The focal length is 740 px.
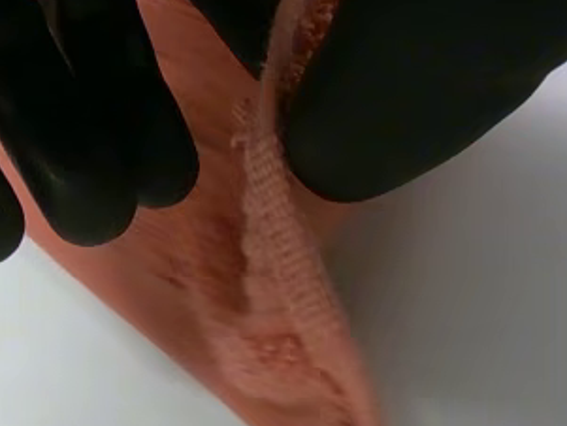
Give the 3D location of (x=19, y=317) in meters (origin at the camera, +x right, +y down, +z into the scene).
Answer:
(-0.078, 0.031, 0.210)

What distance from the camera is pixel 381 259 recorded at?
17.0 centimetres

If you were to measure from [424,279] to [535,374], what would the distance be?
0.097 ft

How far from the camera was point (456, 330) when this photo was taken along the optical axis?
162 millimetres

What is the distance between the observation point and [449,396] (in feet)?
0.52

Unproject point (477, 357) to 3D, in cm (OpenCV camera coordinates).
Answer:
(4.0, 3.0, 15.9)

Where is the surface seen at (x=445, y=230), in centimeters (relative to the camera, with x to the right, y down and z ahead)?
(3.5, 0.4, 17.1)

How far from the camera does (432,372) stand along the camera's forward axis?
16.1 cm

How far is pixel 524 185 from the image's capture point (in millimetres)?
163

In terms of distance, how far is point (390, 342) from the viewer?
0.17 m

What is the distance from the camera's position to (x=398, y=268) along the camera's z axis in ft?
0.55

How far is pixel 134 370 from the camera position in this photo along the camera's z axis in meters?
0.19

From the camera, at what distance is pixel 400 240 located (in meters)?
0.17

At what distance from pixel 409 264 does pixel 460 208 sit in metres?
0.02
